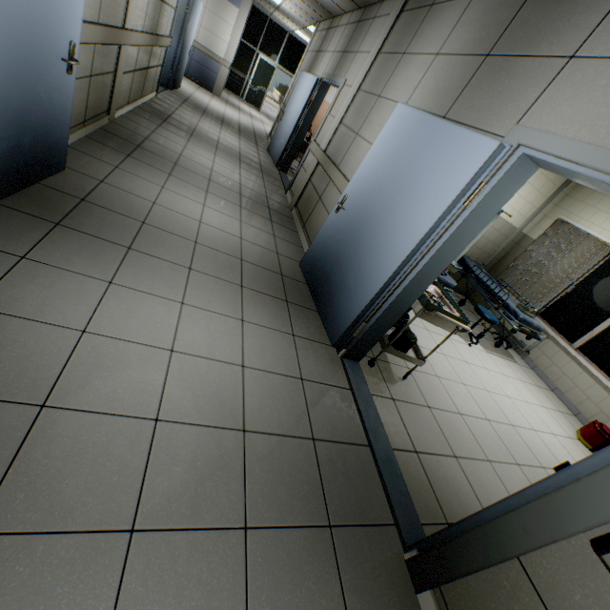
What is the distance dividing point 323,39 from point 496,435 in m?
9.12

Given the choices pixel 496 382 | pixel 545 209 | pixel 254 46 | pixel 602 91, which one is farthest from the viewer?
pixel 254 46

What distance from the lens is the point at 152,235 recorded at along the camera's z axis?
9.36 feet

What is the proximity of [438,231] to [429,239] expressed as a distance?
0.30 ft

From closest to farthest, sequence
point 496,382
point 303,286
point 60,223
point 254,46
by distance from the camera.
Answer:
point 60,223 → point 303,286 → point 496,382 → point 254,46

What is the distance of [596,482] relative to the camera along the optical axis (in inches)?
46.9

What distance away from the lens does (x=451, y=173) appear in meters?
2.23

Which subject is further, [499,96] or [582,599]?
[499,96]

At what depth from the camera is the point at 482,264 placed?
7191 mm

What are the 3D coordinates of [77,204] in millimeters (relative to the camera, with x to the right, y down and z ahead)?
(-1968, -871, 2641)

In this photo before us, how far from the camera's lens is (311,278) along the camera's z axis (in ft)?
11.8

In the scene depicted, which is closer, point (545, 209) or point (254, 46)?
point (545, 209)

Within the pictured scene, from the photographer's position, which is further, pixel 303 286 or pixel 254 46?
pixel 254 46

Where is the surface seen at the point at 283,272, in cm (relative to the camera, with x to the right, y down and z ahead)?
(-26, -39, 366)

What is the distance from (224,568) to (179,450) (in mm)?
558

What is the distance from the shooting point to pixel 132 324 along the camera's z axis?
6.60ft

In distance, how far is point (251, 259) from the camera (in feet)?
11.4

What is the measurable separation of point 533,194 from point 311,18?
25.4ft

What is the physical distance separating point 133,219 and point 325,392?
93.9 inches

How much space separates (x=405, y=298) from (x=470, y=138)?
124cm

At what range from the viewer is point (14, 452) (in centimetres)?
126

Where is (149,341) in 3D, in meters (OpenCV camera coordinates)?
(-1.01, 0.24, 1.98)

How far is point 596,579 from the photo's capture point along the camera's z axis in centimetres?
113
